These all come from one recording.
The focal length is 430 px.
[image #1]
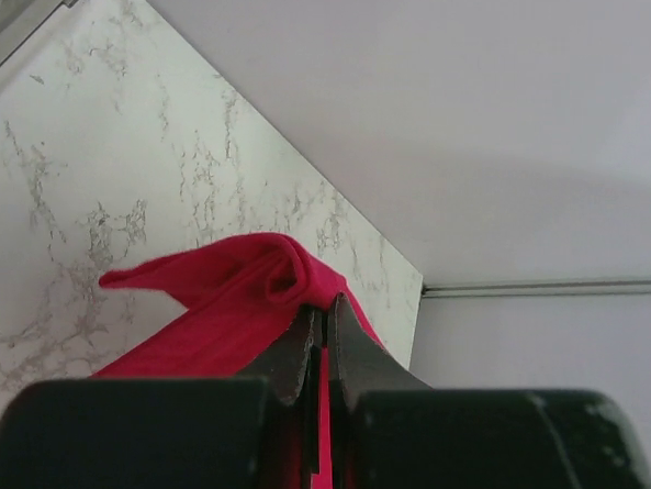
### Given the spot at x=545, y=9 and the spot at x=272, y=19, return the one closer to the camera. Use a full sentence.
Between the spot at x=545, y=9 and the spot at x=272, y=19, the one more in the foreground is the spot at x=545, y=9.

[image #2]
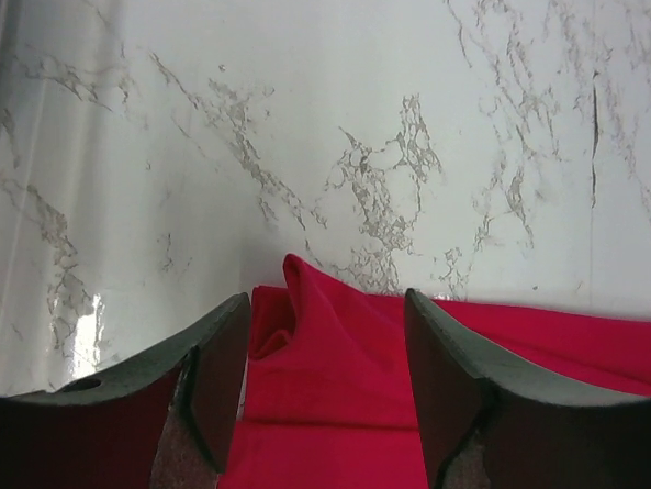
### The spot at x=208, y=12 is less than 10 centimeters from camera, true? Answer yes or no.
no

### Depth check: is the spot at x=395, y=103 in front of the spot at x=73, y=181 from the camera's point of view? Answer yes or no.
no

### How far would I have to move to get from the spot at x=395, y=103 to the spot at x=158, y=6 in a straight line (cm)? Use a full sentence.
Going straight from the spot at x=395, y=103 to the spot at x=158, y=6 covers 13.3 centimeters.

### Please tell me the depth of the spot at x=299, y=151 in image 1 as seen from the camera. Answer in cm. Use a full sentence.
Along the camera's viewing axis, the spot at x=299, y=151 in image 1 is 70.6 centimeters out.

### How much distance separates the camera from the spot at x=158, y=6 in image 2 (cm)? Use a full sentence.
The spot at x=158, y=6 in image 2 appears at a camera distance of 20.8 centimeters.

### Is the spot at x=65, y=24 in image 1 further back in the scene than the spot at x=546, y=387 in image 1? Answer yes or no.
no

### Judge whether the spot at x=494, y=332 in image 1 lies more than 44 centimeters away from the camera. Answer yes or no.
yes

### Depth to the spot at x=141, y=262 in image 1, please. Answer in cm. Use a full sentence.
The camera is separated from the spot at x=141, y=262 in image 1 by 47.6 centimeters.

